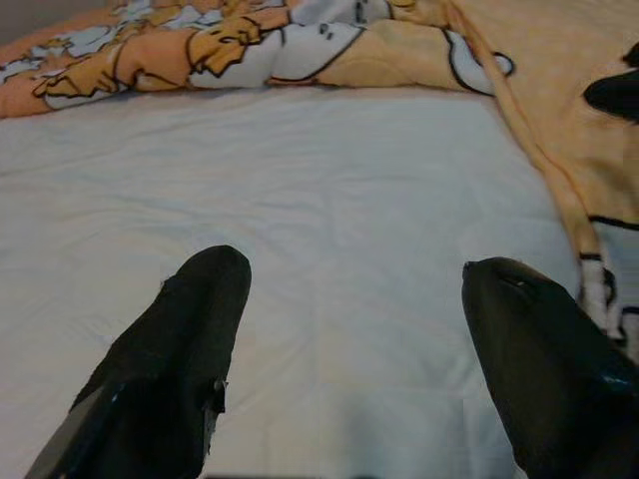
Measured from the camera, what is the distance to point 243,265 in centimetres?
9.8

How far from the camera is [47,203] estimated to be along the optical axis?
458mm

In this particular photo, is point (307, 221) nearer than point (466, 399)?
No

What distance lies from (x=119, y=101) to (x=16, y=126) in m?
0.17

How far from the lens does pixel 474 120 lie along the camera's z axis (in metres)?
0.41

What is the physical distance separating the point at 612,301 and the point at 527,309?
31.2cm

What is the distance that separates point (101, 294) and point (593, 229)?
408 mm

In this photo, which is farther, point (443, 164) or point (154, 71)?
point (154, 71)

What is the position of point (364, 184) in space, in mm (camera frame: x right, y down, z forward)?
(40, -52, 381)

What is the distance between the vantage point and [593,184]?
0.35 m

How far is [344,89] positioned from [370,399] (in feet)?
1.23

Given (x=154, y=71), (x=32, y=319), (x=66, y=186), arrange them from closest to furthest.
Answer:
(x=32, y=319) → (x=66, y=186) → (x=154, y=71)

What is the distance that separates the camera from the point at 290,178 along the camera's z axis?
40.8 cm

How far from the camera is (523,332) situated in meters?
0.07

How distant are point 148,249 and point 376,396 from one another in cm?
24.2

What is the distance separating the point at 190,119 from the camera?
534mm

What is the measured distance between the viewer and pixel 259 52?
1.684ft

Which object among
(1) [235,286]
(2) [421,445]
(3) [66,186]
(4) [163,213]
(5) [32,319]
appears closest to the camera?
(1) [235,286]

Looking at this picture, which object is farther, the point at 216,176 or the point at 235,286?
the point at 216,176

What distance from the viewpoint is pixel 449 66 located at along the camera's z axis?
1.457 feet

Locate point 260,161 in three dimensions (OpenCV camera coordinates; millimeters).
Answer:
(-66, -84, 438)

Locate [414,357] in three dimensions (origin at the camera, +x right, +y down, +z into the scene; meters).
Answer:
(0.062, 0.078, 0.272)

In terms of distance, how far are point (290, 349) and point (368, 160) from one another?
0.686 ft
